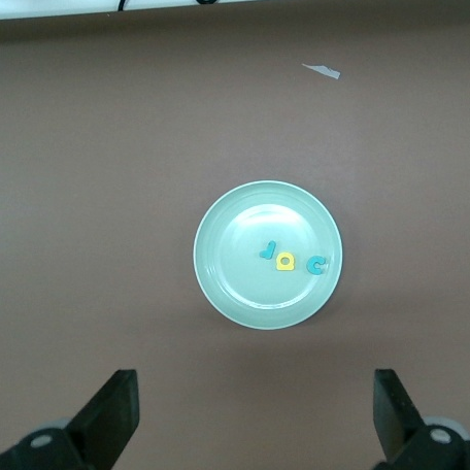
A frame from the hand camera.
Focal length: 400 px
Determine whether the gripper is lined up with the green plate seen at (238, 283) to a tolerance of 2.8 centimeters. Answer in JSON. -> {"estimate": false}
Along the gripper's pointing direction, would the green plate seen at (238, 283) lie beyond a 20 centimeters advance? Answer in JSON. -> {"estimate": true}
